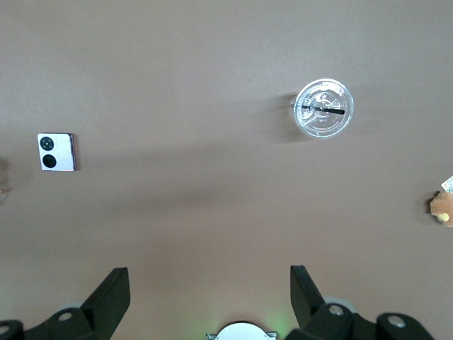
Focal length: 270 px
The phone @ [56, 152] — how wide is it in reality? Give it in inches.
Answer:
3.2 in
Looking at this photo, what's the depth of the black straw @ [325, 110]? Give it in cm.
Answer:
Its depth is about 44.4 cm.
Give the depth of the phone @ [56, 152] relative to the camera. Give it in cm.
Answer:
61.2 cm from the camera.
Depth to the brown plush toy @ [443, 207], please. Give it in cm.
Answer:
I'd estimate 58.9 cm.
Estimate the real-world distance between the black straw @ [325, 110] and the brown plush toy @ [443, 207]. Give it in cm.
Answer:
approx 38.5 cm
